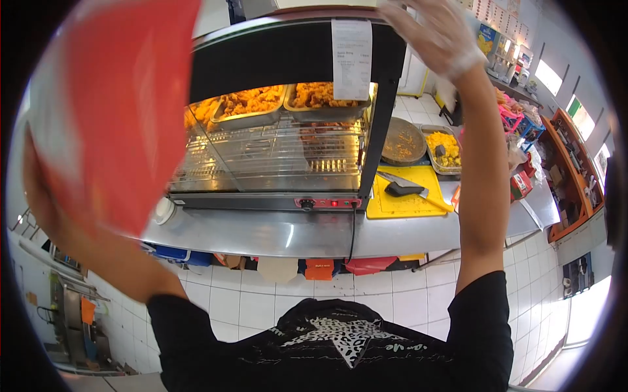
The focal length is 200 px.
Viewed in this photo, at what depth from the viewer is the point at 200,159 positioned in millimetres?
832

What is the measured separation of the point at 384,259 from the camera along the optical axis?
1.018 meters

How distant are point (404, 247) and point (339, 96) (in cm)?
64.7

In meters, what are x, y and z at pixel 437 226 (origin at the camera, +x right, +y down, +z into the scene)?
(0.511, 0.108, 0.712)

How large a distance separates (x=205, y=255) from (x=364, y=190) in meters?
1.284

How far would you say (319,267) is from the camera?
1.252 meters

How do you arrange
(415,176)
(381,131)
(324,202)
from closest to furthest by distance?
1. (381,131)
2. (324,202)
3. (415,176)

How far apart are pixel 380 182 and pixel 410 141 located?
0.277 m

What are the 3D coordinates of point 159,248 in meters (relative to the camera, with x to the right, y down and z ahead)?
(-1.112, 0.345, 1.095)

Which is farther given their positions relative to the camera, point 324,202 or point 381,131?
point 324,202

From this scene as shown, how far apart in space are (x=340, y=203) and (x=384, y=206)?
7.29 inches

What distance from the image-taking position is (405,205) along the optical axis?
741 mm

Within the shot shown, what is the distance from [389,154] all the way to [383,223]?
309mm

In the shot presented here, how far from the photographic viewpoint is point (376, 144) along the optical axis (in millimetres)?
431

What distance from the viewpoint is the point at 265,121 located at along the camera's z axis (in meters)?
0.496

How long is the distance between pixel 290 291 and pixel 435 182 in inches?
48.37

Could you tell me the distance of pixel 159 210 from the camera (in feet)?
2.634

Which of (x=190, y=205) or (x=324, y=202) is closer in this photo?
(x=324, y=202)

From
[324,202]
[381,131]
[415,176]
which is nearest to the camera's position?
[381,131]

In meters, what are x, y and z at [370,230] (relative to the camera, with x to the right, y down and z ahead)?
(0.222, 0.119, 0.755)

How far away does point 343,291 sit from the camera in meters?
1.383

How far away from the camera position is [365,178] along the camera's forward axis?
567mm
